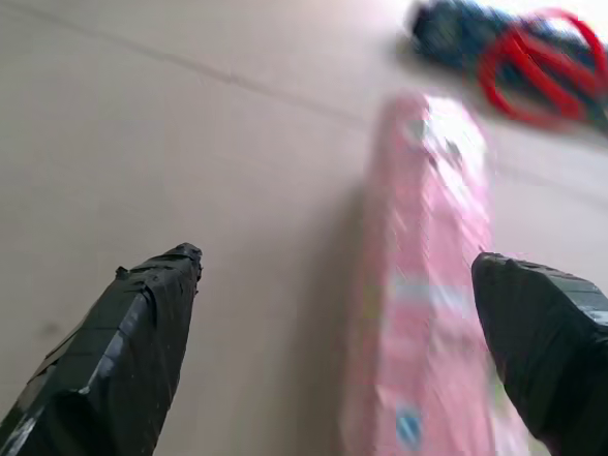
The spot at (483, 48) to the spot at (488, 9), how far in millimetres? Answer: 29 mm
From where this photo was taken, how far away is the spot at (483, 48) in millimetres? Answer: 330 mm
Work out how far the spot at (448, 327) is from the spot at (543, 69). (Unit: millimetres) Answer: 264 mm
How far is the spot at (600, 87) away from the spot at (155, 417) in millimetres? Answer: 366 mm
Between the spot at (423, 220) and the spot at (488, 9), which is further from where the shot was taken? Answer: the spot at (488, 9)
